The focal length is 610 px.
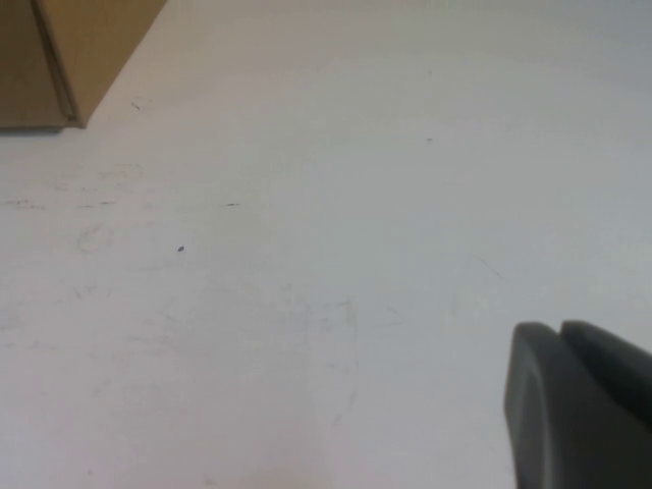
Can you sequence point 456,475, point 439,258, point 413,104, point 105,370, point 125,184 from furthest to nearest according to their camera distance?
point 413,104
point 125,184
point 439,258
point 105,370
point 456,475

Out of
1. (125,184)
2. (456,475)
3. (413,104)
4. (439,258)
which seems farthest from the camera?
(413,104)

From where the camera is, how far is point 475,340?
28.4cm

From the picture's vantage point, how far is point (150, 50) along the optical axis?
0.555 metres

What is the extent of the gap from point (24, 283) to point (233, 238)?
4.41 inches

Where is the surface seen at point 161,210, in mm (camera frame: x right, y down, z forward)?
(-94, -25, 373)

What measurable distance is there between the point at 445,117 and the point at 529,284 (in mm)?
173

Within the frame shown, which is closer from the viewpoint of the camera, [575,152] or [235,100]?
[575,152]

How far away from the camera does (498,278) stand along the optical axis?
313 mm

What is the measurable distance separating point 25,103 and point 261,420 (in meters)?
0.307

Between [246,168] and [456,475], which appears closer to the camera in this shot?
[456,475]

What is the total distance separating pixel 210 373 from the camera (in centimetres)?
27.7

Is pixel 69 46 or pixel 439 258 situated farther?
pixel 69 46

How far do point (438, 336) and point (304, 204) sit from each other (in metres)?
0.126

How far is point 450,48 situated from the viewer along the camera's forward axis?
0.528 metres

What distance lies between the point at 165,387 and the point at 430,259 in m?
0.149

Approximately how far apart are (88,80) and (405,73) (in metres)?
0.244

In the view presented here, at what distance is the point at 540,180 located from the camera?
37.6cm

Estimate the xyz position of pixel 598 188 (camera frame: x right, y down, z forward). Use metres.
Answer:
(0.166, -0.037, 0.367)

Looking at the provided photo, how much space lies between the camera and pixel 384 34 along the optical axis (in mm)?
558

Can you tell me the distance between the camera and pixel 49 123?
17.48 inches

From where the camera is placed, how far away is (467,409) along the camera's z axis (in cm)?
25.6

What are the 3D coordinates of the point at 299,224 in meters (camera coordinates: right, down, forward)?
(-0.011, -0.016, 0.355)
